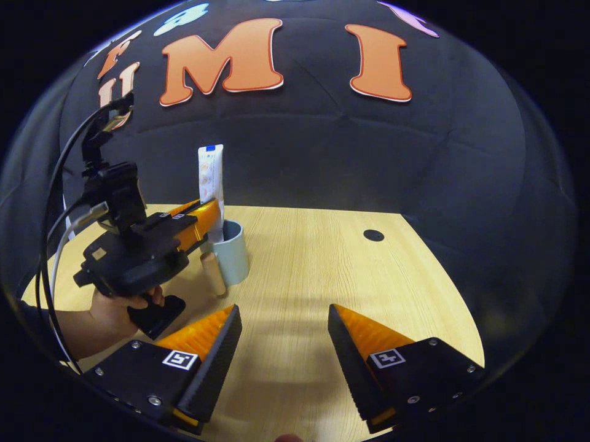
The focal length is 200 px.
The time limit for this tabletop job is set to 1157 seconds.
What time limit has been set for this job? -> The time limit is 1157 seconds.
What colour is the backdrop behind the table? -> The backdrop is black.
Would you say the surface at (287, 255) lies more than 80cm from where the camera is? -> no
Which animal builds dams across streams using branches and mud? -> Beavers build dams across streams with branches and mud.
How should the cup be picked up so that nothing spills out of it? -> Keep it upright and lift slowly.
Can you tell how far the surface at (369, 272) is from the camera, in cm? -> 33.0cm
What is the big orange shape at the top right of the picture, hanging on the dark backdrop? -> It is a cut-out letter I.
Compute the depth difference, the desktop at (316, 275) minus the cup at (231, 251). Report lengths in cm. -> 5.4cm
